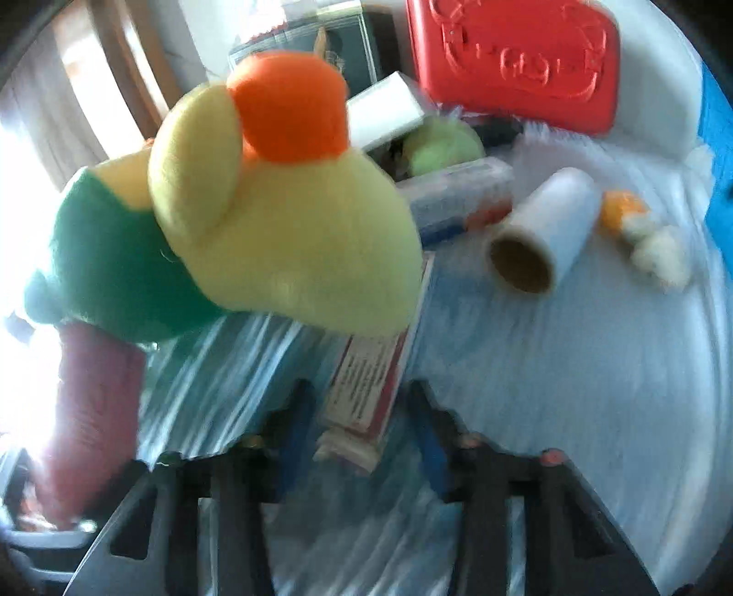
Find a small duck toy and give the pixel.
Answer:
(642, 234)

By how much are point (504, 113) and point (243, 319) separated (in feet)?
1.319

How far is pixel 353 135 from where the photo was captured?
0.171 m

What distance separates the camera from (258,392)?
0.148 m

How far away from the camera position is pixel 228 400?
0.486ft

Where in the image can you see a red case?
(513,60)

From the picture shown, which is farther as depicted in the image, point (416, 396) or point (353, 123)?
point (353, 123)

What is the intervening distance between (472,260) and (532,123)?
0.986 feet

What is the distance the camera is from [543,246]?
0.116m

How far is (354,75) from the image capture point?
0.314m

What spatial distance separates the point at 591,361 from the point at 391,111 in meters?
0.193

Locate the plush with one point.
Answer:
[284, 216]

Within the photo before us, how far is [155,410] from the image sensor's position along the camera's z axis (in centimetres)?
15.3

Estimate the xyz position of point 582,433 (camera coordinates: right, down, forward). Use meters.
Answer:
(0.109, 0.059, 0.097)

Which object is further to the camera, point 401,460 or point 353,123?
point 353,123

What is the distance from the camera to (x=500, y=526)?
0.147ft

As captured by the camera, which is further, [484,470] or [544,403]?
[544,403]

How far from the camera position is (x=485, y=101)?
0.893ft

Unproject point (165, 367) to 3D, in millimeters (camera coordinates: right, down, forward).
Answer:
(-146, 41, 172)

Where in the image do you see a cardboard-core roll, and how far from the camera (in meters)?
(545,243), 0.117 meters

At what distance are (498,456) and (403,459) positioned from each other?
0.056 metres
